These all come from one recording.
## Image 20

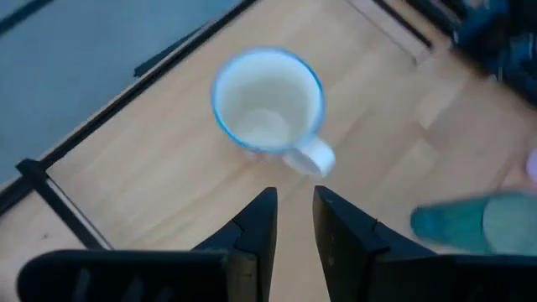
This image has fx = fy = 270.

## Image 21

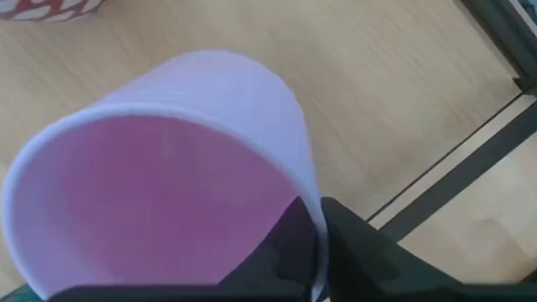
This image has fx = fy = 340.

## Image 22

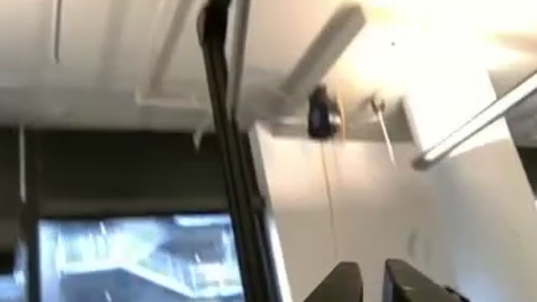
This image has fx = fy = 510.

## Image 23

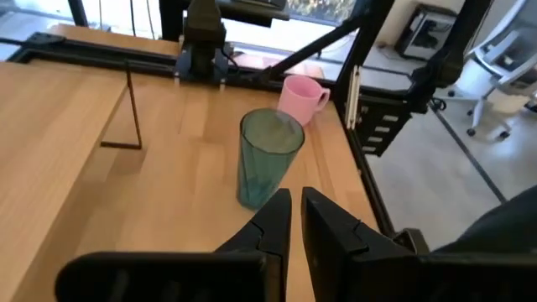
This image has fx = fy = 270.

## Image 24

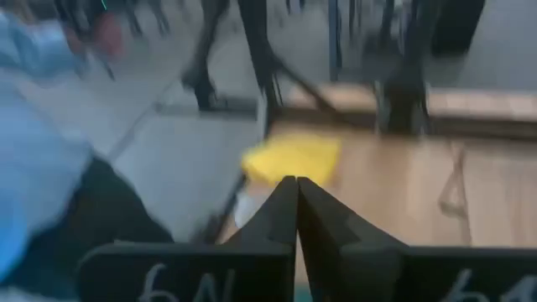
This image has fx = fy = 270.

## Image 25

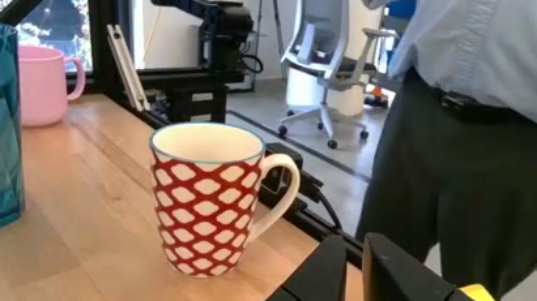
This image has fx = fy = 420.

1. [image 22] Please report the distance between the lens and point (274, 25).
288.7 cm
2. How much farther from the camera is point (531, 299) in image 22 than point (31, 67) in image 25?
238.1 cm
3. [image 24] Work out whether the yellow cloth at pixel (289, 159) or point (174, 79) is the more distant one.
point (174, 79)
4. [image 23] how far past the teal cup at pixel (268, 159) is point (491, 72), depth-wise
193.6 cm
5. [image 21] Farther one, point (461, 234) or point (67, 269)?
point (461, 234)
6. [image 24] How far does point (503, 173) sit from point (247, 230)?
76.2 cm
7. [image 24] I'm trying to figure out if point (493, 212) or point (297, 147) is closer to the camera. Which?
point (493, 212)
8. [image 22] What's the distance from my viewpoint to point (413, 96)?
347.7 cm
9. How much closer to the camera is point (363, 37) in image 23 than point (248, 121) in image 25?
270.0 cm
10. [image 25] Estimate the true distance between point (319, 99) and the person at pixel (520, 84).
282.7 cm
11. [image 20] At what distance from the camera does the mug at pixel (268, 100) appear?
22.5 cm
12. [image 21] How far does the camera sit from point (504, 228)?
32.8 cm
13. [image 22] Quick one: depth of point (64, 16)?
278.4 cm
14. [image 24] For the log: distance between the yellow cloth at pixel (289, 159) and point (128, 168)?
208.1 cm
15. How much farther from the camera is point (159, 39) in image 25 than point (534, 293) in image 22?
80.8 cm
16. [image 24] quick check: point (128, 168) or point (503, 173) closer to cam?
point (503, 173)
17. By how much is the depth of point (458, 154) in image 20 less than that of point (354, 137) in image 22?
324.7 cm
